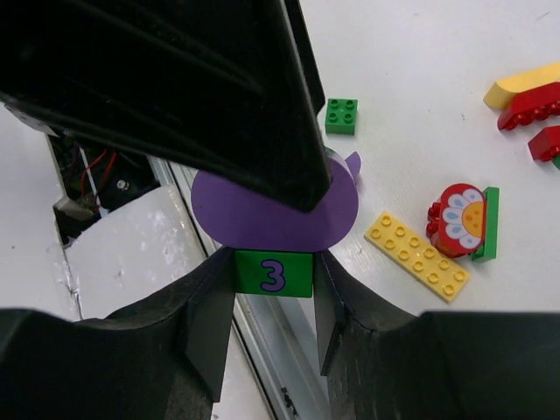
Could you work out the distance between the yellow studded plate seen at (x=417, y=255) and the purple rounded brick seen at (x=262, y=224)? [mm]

Around 230 millimetres.

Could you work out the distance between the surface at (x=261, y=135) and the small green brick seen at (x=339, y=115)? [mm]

Around 291 millimetres.

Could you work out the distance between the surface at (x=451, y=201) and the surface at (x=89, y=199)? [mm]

Around 392 millimetres.

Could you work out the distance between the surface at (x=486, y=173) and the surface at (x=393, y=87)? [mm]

Around 133 millimetres.

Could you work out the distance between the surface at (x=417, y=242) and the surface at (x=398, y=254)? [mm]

Around 21 millimetres.

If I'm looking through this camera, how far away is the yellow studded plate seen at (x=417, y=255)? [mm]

Around 316 millimetres.

